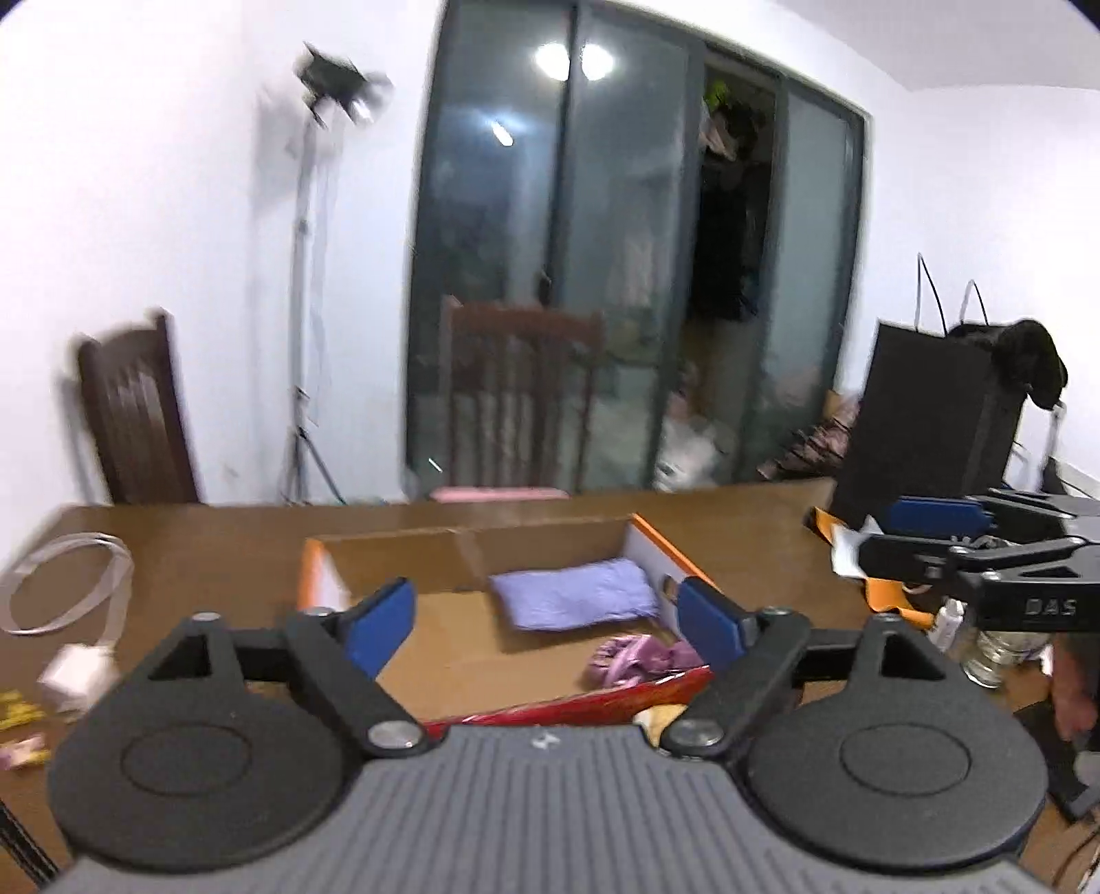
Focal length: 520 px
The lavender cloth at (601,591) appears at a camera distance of 18.2 inches.
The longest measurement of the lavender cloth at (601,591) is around 5.5 inches.
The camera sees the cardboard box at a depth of 15.8 inches.
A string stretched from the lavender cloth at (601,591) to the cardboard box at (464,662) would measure 5.6 inches.
